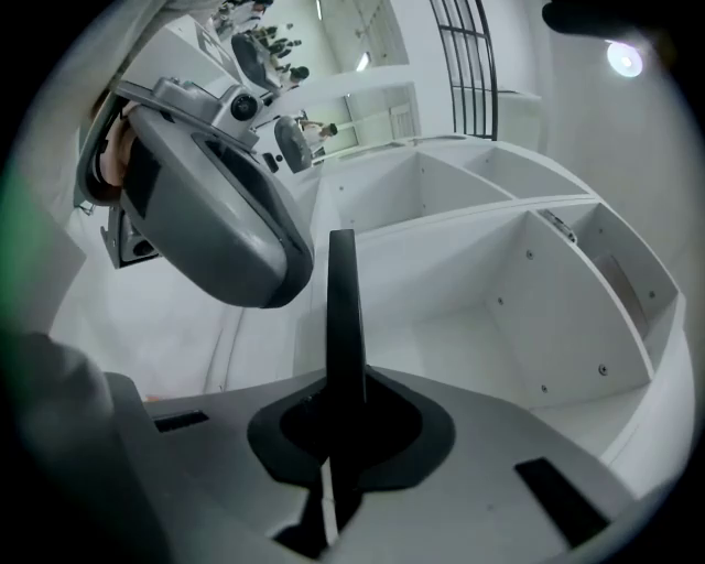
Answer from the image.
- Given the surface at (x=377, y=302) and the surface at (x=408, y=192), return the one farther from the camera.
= surface at (x=408, y=192)
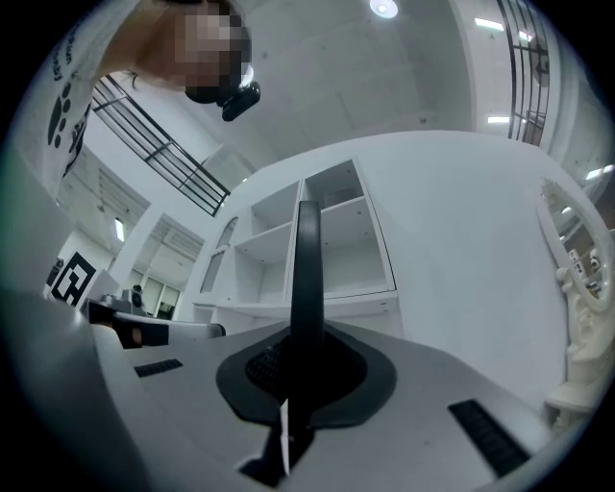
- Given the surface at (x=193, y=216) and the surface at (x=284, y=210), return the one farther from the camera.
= surface at (x=193, y=216)
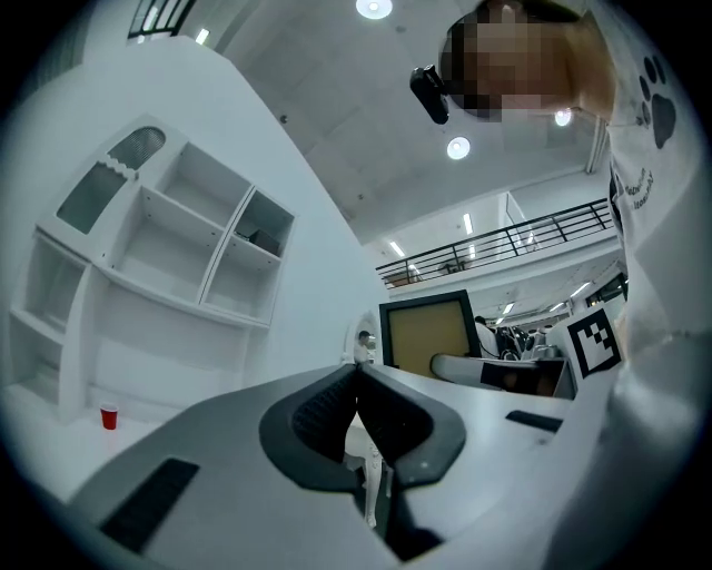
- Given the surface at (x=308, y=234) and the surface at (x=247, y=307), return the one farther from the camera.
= surface at (x=308, y=234)
